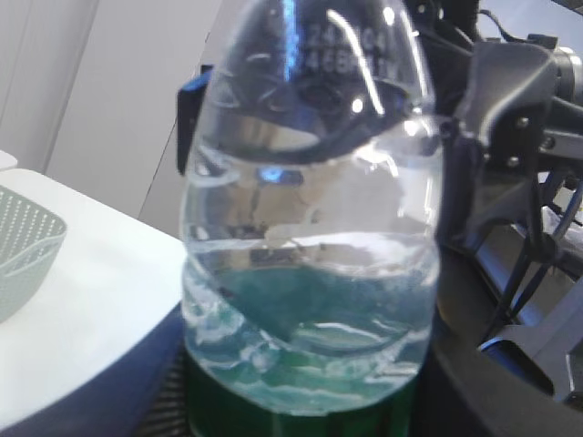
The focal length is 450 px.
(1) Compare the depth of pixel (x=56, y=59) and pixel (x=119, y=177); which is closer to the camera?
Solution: pixel (x=56, y=59)
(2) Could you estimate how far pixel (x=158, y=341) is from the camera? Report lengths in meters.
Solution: ~0.09 m
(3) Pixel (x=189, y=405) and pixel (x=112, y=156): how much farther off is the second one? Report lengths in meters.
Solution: ~1.88 m
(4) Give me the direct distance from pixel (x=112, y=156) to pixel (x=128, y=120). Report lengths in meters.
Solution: ~0.19 m
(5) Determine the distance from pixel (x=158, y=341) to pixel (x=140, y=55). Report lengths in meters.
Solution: ~1.90 m
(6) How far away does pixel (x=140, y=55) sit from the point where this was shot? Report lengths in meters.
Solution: ~1.80 m
